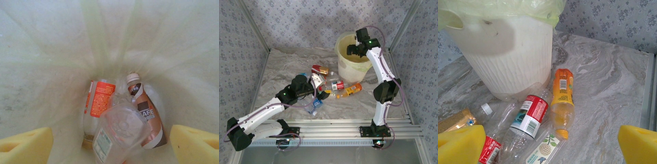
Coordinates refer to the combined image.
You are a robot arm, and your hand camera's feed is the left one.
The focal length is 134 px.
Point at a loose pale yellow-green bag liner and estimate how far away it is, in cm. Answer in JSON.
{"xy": [51, 51], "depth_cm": 15.1}
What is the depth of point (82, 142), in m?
0.31
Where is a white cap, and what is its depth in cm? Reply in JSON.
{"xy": [133, 78], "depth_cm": 31.2}
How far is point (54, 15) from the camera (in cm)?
12.1
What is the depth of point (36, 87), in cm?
17.4
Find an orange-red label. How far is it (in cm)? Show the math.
Position in the image: (101, 99)
Opposite edges: (98, 117), (106, 83)
Size in the image = sqrt((106 - 98)^2 + (117 - 83)^2) = 35 px
Physical size: about 7.5 cm
Depth = focal length * physical size / size in the image = 134 * 7.5 / 35 = 28.7 cm
